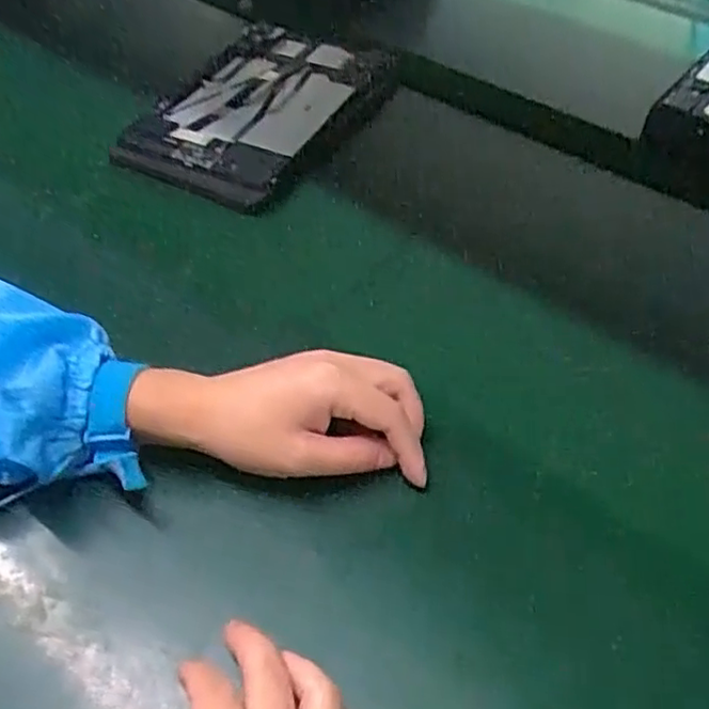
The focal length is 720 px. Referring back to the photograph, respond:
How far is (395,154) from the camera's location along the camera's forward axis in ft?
2.17

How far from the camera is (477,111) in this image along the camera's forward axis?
26.69 inches

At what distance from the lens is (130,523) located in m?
0.39

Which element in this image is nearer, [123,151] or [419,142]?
[123,151]

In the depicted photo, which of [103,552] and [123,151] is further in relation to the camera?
[123,151]

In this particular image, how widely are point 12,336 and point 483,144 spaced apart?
46.7 centimetres

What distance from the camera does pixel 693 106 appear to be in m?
0.63

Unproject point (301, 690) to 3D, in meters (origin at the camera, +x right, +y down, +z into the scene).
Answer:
(-0.022, 0.140, 0.300)

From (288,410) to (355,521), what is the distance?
85 mm

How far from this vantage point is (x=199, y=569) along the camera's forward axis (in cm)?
39.5

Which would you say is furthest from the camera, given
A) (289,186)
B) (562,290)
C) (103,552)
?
(562,290)

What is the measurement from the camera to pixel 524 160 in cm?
66.8

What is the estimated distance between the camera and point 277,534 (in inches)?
15.75

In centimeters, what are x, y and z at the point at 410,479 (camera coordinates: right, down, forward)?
(3.0, 6.8, 38.7)

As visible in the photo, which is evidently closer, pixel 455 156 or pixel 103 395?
pixel 103 395

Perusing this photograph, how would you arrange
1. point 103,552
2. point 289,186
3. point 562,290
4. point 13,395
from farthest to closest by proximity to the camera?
point 562,290
point 289,186
point 103,552
point 13,395

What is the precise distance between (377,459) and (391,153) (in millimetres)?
352

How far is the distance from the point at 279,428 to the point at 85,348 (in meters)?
0.12

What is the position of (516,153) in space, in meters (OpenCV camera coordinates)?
(0.153, -0.190, 0.679)

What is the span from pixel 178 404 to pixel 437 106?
43.7cm

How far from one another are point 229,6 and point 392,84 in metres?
0.22

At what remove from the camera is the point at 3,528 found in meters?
0.38

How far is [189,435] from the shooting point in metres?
0.37
